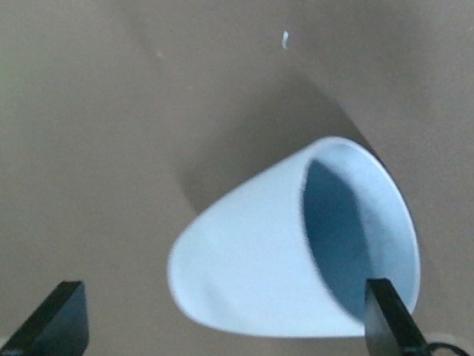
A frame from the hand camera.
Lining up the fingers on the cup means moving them 17 millimeters to the right and 11 millimeters up.
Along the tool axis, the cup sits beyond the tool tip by 18 millimeters.
